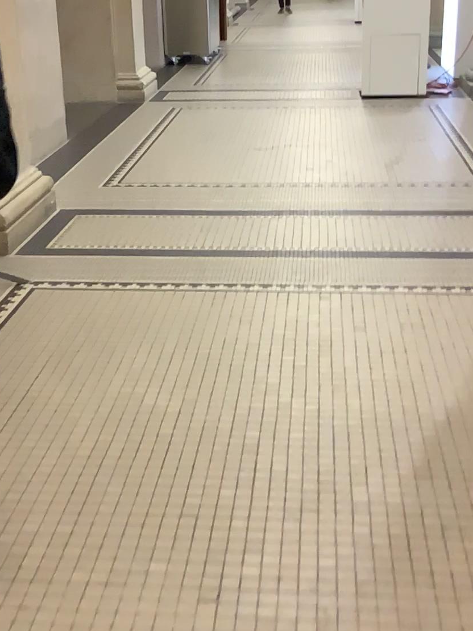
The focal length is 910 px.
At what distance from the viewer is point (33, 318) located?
365cm

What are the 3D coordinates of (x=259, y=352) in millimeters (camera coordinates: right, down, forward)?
(83, 132, 3325)

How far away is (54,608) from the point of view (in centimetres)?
209

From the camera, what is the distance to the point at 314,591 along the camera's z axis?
6.98 feet

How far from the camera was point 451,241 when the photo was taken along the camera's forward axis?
434cm

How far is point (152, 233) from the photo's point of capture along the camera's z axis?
454 centimetres

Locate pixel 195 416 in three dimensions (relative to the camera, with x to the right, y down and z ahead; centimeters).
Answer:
(-13, 31, 288)

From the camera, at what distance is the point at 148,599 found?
2.11 metres

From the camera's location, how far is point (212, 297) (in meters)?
3.85

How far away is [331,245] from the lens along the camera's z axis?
4.35 m

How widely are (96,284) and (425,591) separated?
2267mm

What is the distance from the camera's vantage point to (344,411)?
2891 mm

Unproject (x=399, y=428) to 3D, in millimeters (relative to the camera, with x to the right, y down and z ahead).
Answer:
(494, 341, 2780)
